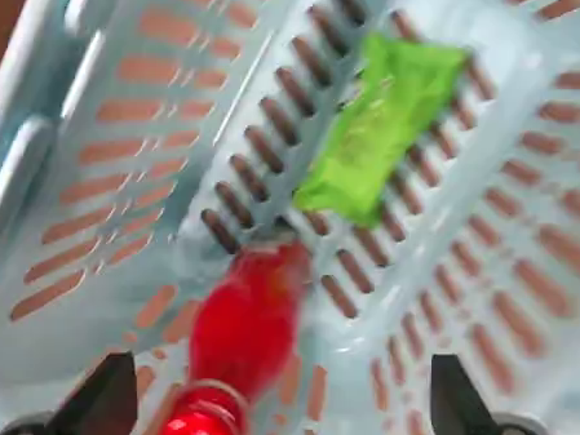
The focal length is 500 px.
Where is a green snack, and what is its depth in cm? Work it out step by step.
Position in the image: (380, 124)
Endpoints: (340, 216), (421, 42)
Size in the image = sqrt((421 - 340)**2 + (216 - 42)**2) = 192 px
Physical size ~ 11.6 cm
Distance = focal length * physical size / size in the image = 500 * 11.6 / 192 = 30.2 cm
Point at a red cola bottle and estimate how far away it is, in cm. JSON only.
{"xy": [237, 327], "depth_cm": 21.3}
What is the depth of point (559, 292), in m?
0.20
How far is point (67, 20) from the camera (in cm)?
15.5
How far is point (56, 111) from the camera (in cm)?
16.9
